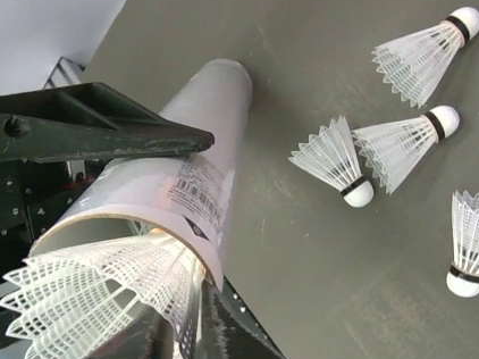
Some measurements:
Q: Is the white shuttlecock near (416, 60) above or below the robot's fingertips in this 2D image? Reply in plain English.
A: In the 2D image, the white shuttlecock near (416, 60) is above the robot's fingertips.
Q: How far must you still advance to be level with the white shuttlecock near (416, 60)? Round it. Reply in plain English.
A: Roughly 10 inches ahead of the tips.
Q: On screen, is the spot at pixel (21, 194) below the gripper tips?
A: No.
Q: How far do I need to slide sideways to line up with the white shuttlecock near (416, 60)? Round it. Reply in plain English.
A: Probably 7 inches to the right.
